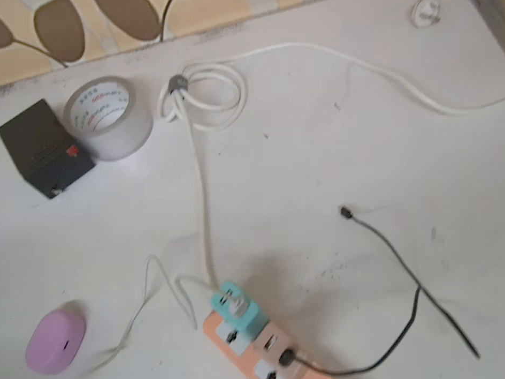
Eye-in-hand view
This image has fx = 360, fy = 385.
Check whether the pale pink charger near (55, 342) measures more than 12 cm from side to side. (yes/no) No
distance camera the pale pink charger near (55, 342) Around 37.1 cm
